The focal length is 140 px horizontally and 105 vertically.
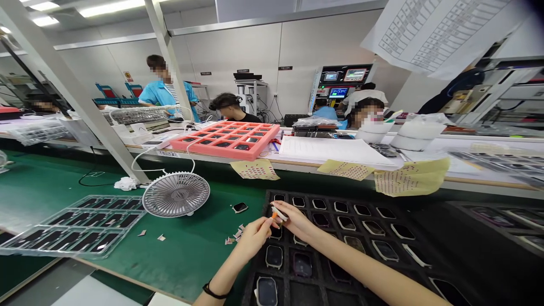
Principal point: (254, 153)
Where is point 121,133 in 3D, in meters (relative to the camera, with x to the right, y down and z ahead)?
(-0.506, -0.103, 0.514)

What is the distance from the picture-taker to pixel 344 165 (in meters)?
0.354

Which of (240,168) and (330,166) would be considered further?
(240,168)

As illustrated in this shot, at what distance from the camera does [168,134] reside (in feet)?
1.839

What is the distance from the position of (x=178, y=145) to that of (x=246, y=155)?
0.841 feet

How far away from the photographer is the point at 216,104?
1.108m

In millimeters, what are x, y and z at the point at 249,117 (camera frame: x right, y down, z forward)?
(-47, -464, 1295)

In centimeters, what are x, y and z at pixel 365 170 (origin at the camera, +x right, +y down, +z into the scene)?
(28.8, 5.6, 35.1)

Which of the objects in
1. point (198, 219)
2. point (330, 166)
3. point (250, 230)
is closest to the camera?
point (250, 230)

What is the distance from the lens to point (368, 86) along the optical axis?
2.182m

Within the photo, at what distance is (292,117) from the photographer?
2457mm

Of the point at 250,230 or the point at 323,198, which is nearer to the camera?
the point at 250,230

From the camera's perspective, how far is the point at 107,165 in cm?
79.8

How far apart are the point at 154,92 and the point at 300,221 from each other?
6.133 ft

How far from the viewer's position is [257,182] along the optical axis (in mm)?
848

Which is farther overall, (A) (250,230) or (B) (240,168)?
(B) (240,168)

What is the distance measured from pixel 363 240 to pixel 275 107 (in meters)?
3.460

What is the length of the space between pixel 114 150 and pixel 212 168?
23.86 inches

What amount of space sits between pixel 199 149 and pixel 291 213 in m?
0.350

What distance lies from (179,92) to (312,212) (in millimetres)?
977

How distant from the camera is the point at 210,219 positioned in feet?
1.475

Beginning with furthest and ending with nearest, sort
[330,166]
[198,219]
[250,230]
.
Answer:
1. [198,219]
2. [330,166]
3. [250,230]

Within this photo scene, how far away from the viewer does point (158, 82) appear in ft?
4.468
